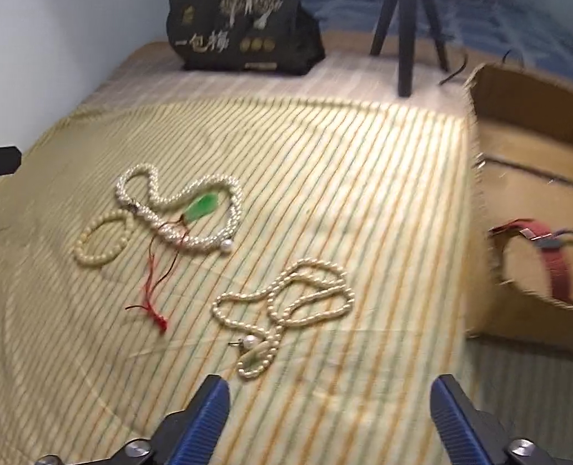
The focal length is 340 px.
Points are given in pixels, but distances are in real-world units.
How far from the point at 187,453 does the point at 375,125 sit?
300 mm

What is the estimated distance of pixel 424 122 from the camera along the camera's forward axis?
0.302m

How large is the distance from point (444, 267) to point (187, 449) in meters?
0.182

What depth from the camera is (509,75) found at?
255 millimetres

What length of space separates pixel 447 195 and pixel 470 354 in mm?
125

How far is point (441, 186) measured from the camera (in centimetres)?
24.5

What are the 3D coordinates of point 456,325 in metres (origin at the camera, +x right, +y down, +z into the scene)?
(0.097, 0.051, 0.173)

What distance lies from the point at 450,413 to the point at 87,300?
0.841 ft

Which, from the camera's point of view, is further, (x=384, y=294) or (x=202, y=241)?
(x=202, y=241)

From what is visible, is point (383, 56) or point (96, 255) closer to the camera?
point (96, 255)

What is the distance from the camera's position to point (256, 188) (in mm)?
271

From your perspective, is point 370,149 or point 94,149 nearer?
point 370,149

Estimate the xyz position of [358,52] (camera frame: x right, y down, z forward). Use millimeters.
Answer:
(94, -268, 444)

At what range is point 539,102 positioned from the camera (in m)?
0.256

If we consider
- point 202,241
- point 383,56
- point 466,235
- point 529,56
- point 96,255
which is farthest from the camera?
point 529,56

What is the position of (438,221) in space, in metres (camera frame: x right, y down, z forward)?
(0.105, -0.010, 0.222)

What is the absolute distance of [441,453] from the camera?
5.16 inches

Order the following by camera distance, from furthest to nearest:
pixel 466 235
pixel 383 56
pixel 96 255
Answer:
pixel 383 56, pixel 96 255, pixel 466 235

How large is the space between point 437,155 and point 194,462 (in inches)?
11.06

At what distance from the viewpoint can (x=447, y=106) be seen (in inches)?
12.93

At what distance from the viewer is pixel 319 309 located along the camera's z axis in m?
0.196

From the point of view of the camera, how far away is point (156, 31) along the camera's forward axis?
2.097 ft

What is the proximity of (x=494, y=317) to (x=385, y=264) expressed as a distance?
0.081 m
